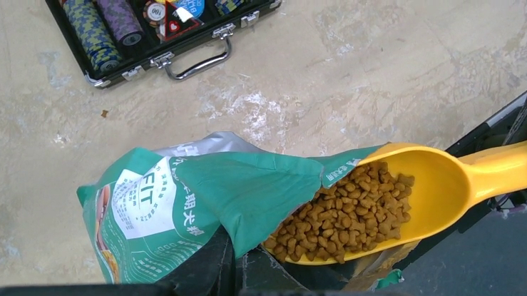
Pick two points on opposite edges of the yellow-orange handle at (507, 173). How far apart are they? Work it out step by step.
Physical size ≈ 2.6 cm
Edge pixels: (499, 147), (513, 191)
Size in pixels = √((513 - 499)² + (191 - 147)²) = 46 px
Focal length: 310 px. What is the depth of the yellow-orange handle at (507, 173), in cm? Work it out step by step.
Depth = focal length × physical size / size in pixels = 310 × 2.6 / 46 = 17.5 cm
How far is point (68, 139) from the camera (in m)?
0.440
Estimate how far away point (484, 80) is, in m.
0.503
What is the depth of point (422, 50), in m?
0.492
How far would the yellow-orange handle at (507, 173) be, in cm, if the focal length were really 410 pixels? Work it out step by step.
Depth = focal length × physical size / size in pixels = 410 × 2.6 / 46 = 23.2 cm
